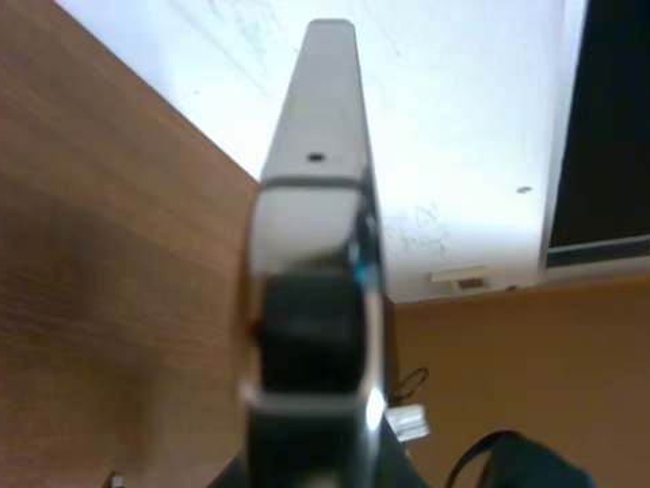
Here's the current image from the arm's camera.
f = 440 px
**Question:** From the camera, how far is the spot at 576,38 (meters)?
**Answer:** Close to 0.382 meters.

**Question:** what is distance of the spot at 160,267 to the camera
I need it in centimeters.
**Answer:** About 39.7 centimeters from the camera.

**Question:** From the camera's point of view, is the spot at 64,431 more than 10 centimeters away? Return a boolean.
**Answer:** true

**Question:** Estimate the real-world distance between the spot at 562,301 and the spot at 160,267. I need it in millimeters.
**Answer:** Just about 970 millimeters.

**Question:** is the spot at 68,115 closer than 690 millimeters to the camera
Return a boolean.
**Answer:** true

